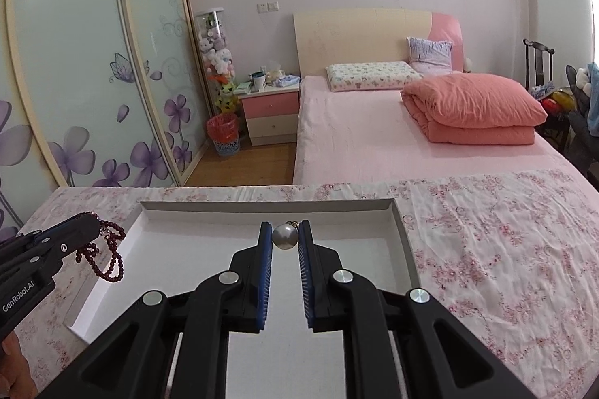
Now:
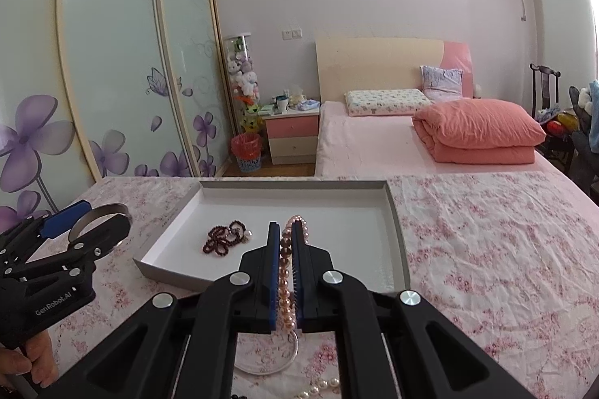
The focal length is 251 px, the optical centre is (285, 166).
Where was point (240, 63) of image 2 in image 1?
[212, 40]
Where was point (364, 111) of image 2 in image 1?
[348, 85]
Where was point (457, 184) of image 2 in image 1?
[479, 192]
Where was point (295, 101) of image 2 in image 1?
[273, 77]
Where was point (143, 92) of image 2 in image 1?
[107, 80]
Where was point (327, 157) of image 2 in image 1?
[310, 139]
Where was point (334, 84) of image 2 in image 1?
[315, 58]
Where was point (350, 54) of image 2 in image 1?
[331, 26]
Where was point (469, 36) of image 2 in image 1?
[458, 8]
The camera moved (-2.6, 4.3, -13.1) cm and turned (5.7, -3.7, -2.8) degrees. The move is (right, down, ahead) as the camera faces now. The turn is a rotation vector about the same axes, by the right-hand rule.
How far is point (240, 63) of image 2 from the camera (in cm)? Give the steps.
In image 1: (212, 40)
Lens distortion: too large to triangulate
Depth by eye ≈ 203.7 cm
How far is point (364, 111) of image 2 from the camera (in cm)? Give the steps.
In image 1: (348, 85)
Lens distortion: small
Corrected for the turn = (348, 85) rotated by (-5.7, 3.7, 2.8) degrees = (367, 114)
Shift in x = 367 − 364 = 3 px, too small to triangulate
Depth by eye ≈ 173.0 cm
